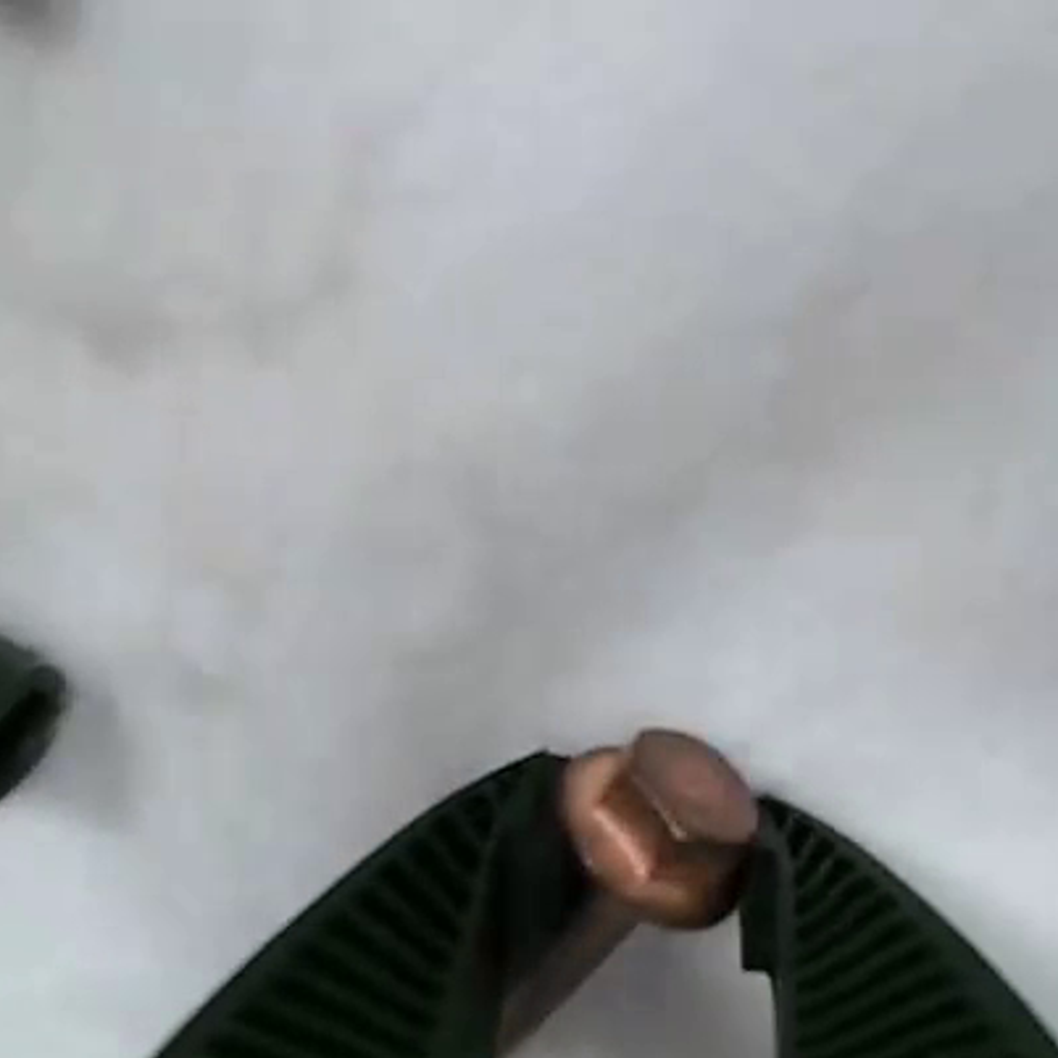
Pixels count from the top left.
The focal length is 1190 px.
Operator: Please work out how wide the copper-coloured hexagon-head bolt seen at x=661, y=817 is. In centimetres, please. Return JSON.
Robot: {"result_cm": 1.7}
